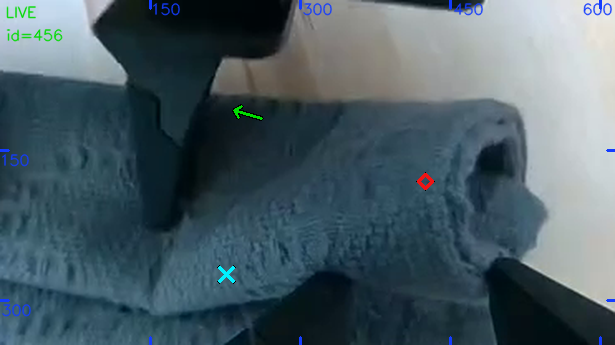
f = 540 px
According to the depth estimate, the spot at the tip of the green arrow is 14.4 centimeters from the camera.
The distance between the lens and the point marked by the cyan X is 13.2 centimeters.
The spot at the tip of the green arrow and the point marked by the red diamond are 5.8 centimeters apart.
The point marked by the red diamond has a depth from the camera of 10.8 centimeters.
